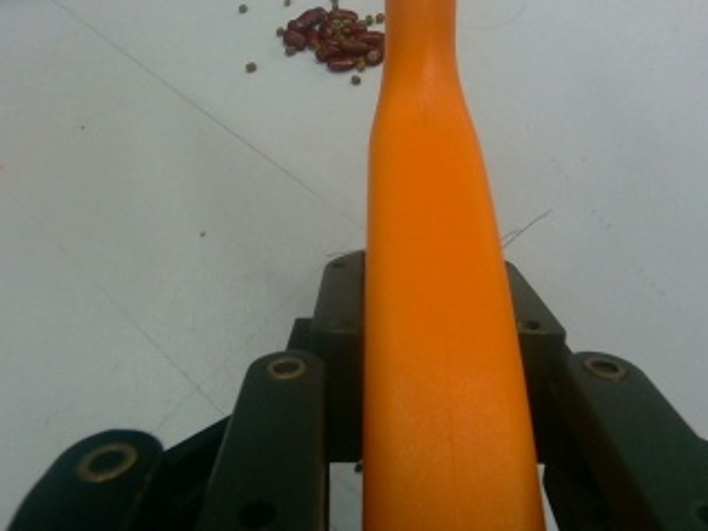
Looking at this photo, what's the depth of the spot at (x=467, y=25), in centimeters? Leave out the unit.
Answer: 26.7
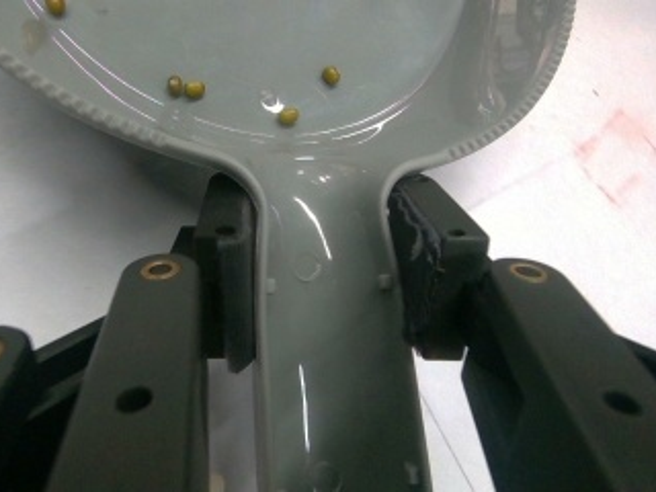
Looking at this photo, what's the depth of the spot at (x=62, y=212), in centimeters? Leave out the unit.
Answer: 10.8
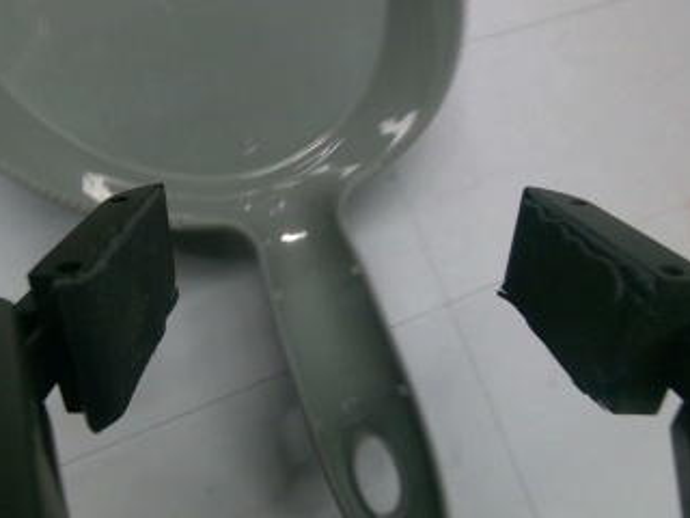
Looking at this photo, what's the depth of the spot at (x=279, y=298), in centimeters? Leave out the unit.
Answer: 13.5
